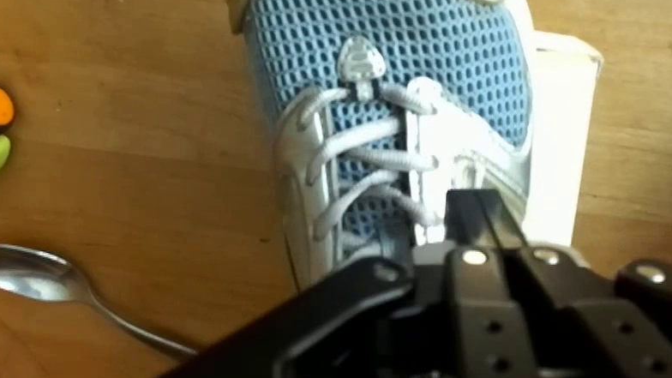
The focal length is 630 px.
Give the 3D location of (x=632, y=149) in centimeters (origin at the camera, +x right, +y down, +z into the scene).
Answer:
(14.8, -2.0, 30.9)

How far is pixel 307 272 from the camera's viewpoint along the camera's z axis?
8.15 inches

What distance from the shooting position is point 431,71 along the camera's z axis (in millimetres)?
198

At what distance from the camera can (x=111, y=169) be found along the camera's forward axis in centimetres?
35.5

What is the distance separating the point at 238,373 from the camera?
9.4 centimetres

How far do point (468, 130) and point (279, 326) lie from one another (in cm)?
11.9

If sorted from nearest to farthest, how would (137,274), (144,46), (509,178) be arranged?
(509,178) < (144,46) < (137,274)

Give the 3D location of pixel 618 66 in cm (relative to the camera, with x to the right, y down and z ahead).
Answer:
(13.3, -5.8, 28.9)

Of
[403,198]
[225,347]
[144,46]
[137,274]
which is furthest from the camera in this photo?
[137,274]

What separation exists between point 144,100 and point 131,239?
3.63 inches

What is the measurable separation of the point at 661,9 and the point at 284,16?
18.1cm

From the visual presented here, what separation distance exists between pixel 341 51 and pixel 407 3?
0.082 ft

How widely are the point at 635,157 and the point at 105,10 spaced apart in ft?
0.89

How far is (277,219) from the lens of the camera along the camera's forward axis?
1.171ft

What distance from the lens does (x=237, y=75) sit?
0.32m

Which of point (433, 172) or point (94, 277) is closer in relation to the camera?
point (433, 172)

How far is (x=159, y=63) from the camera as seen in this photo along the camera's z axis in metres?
0.32

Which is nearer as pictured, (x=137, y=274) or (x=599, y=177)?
(x=599, y=177)

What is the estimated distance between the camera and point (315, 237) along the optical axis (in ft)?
0.66

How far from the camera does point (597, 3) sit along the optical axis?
10.86 inches

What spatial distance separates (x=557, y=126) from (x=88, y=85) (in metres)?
0.23

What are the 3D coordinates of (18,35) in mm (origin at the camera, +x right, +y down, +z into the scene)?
(-160, -78, 321)

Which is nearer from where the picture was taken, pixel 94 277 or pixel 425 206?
pixel 425 206
